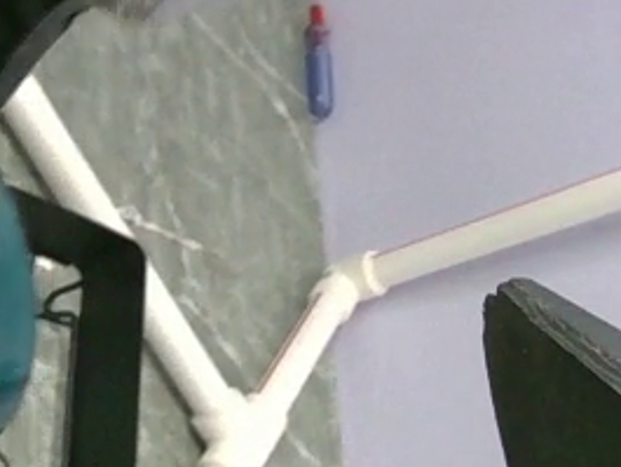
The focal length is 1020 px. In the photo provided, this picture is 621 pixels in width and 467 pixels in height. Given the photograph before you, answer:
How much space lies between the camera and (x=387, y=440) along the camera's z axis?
0.727m

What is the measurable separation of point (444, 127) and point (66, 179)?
32.1cm

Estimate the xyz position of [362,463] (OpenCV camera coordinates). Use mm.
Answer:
(34, 161, 734)

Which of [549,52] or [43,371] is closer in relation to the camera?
[43,371]

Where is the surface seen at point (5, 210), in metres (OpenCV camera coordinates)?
(-0.070, -0.005, 0.227)

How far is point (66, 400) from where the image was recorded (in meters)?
0.527

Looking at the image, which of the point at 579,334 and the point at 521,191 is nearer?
the point at 579,334

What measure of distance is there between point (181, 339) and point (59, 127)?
141 mm

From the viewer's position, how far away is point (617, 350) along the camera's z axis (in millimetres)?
112

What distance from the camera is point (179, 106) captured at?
2.298 feet

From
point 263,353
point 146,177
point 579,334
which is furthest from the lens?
point 263,353

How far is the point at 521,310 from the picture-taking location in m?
0.134

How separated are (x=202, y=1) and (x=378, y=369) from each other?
0.635 meters

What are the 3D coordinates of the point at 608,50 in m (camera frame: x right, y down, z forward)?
(0.203, -0.126, 0.711)

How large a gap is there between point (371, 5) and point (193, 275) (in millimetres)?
318

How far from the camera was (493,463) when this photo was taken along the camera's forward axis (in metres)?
0.679

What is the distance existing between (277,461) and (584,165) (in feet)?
0.932

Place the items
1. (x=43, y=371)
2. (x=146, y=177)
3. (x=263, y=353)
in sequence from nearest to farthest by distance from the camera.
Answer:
(x=43, y=371)
(x=146, y=177)
(x=263, y=353)

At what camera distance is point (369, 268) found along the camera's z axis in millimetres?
756

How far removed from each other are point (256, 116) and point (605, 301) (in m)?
0.286

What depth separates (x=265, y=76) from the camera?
80.0cm

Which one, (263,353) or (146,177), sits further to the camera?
(263,353)

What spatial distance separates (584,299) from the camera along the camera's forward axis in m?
0.671
